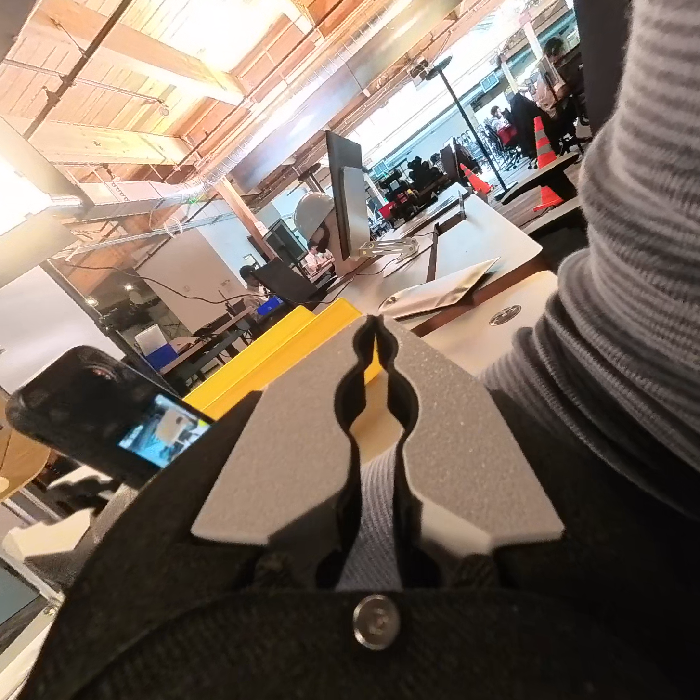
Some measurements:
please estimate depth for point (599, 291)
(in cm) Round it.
The camera is 10 cm from point (599, 291).
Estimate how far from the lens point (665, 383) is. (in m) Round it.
Maybe 0.09 m.
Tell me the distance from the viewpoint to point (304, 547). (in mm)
Close to 67 mm.
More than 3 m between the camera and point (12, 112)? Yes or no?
yes
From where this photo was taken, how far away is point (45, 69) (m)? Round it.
3.63 m, roughly.
